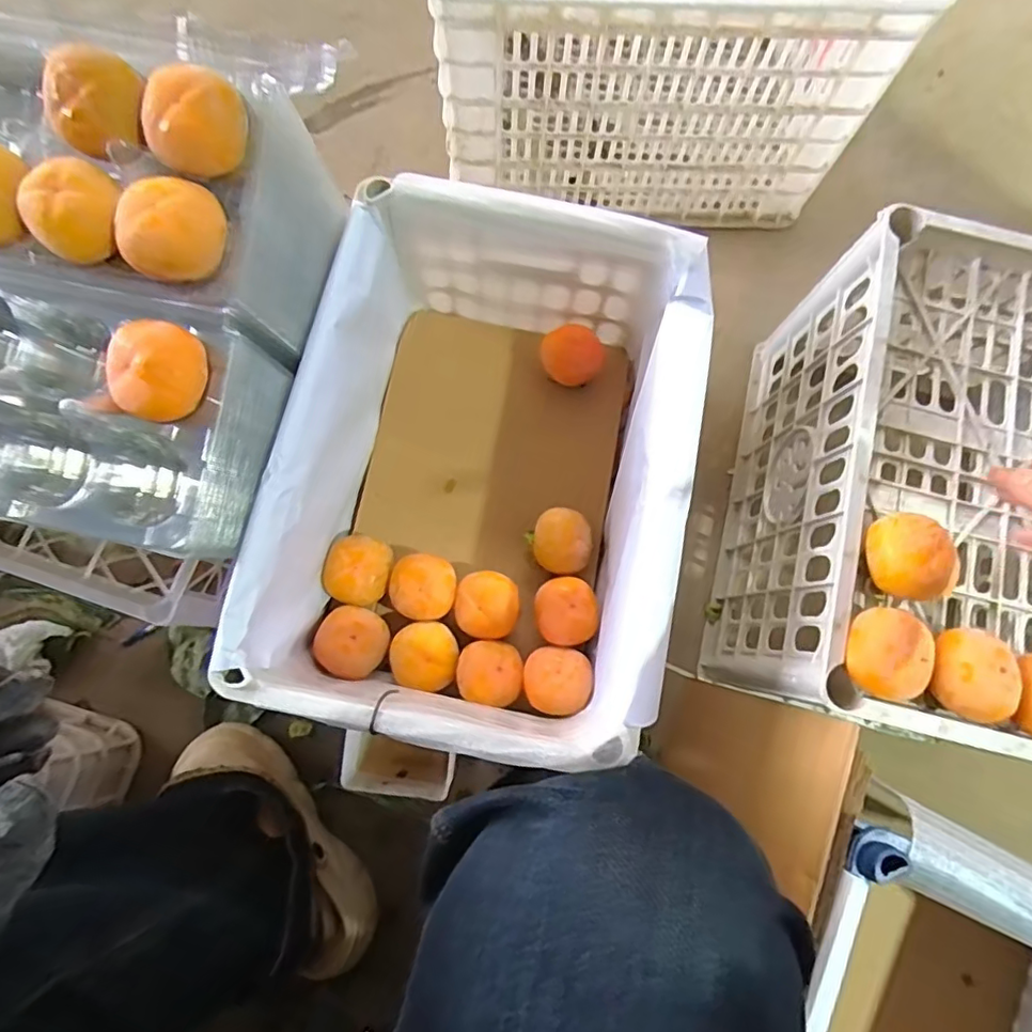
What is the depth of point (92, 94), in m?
0.309
